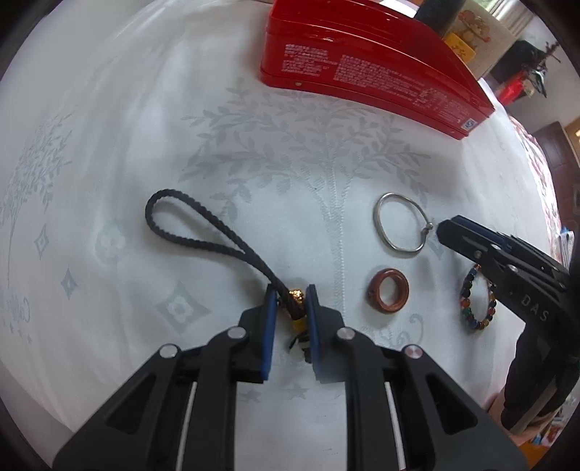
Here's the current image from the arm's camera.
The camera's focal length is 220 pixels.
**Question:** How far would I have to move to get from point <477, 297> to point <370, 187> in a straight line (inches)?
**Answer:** 6 inches

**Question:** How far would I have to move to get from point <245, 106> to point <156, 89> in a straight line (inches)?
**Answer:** 4 inches

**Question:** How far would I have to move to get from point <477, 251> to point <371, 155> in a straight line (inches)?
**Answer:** 4 inches

